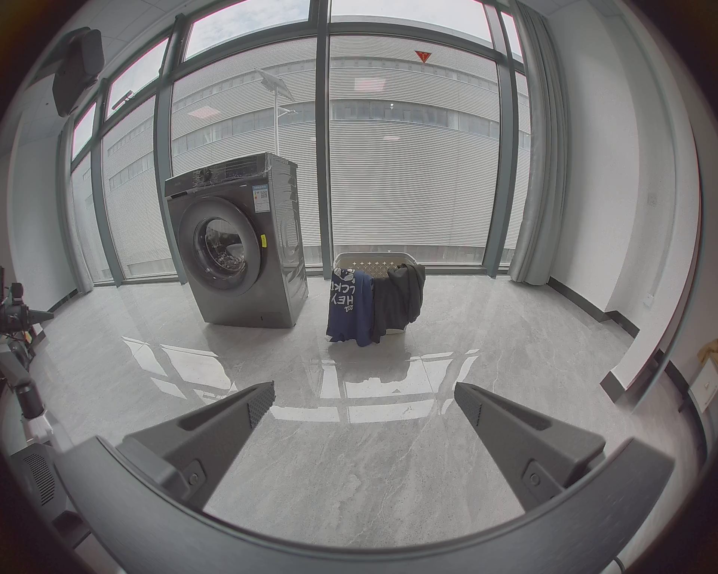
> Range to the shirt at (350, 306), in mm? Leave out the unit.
821
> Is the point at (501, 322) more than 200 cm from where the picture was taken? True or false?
false
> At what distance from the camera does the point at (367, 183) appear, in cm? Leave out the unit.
138.6
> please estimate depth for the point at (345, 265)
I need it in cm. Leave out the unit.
102.3
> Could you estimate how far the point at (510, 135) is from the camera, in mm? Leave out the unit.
1061
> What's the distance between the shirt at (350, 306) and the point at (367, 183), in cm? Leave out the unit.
104.7
